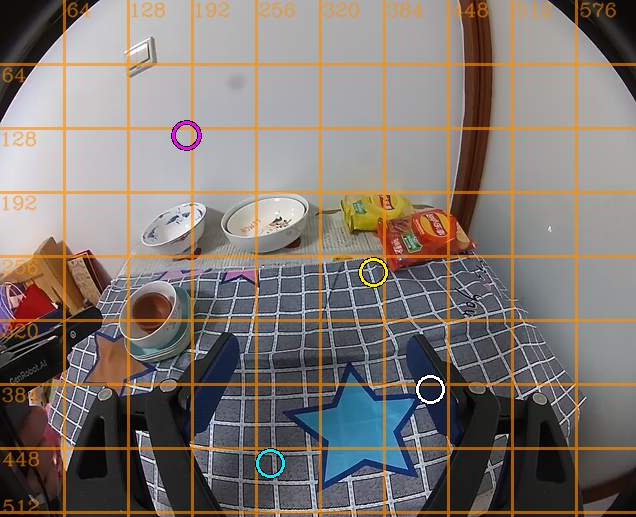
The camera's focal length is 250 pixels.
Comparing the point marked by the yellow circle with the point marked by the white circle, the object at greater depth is the point marked by the yellow circle.
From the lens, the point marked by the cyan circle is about 9 inches away.
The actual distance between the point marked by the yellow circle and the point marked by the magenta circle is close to 21 inches.
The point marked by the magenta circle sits 18 inches from the camera.
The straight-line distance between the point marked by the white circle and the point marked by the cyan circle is 10 inches.
